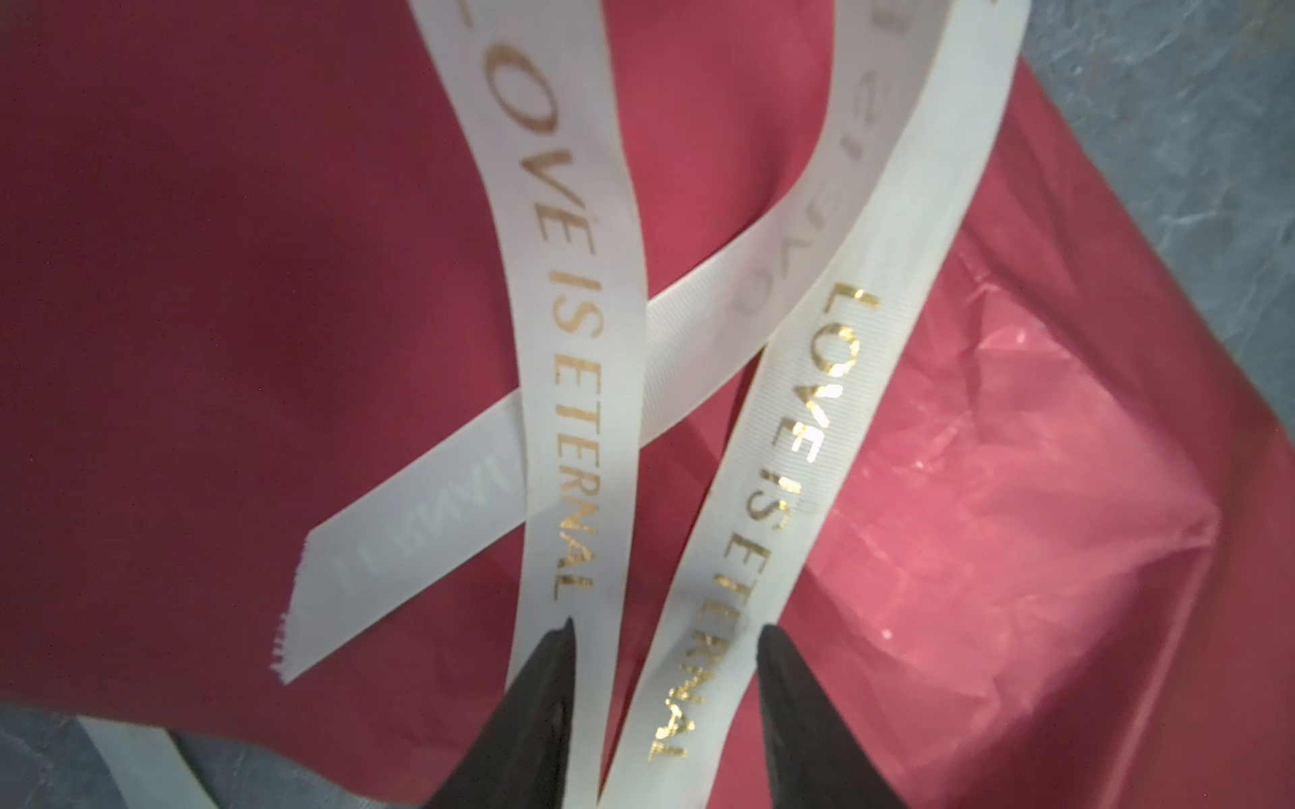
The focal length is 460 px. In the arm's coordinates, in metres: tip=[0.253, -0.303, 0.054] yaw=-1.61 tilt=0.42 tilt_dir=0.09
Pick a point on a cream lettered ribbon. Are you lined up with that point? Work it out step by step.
Cream lettered ribbon: at (829, 358)
Where the gripper would land: (655, 627)
Offset right in the picture ~ 0.035 m
Offset up in the picture ~ 0.058 m
Picture right, in the arm's axes = (cos(yaw), sin(yaw)) = (cos(-1.61), sin(-1.61)) = (-0.039, -0.999)
Picture up, in the arm's axes = (-sin(yaw), cos(yaw)) = (0.999, -0.039)
Move = offset right * picture right + offset up * picture up = 0.035 * (-0.039, -0.999) + 0.058 * (0.999, -0.039) = (0.057, -0.037) m
New position = tip + move = (0.253, -0.303) + (0.057, -0.037) = (0.310, -0.340) m
Length of the move = sqrt(0.057**2 + (-0.037)**2) = 0.068 m
Lined up (within 0.02 m)? 0.068 >= 0.02, so no
